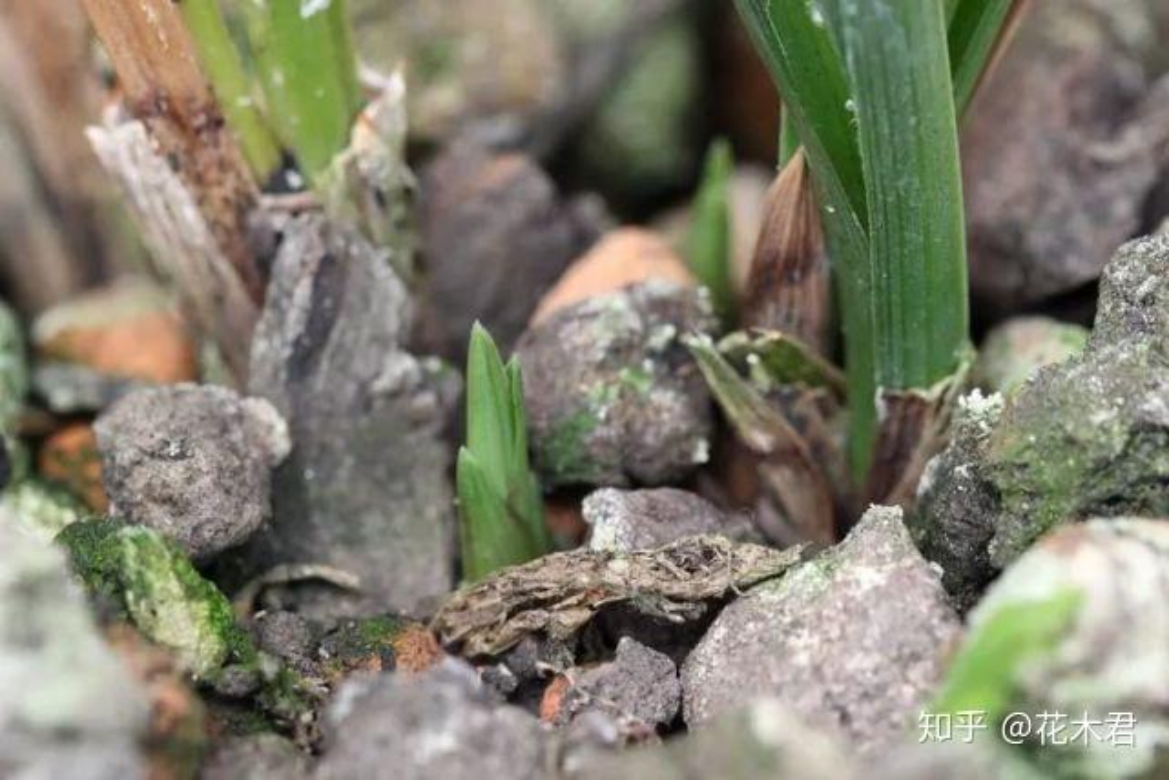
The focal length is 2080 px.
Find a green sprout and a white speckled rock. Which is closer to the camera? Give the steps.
Green sprout: at (496, 467), depth ≈ 20.4 cm
White speckled rock: at (832, 638), depth ≈ 17.7 cm
Compare the depths: 17.7 < 20.4
Closer to the camera: white speckled rock
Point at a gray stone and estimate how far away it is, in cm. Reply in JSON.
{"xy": [352, 423], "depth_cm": 22.2}
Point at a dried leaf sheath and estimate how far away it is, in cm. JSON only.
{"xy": [599, 587], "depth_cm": 19.4}
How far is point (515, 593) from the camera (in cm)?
19.7
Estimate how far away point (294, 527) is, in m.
0.22
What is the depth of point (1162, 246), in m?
0.19
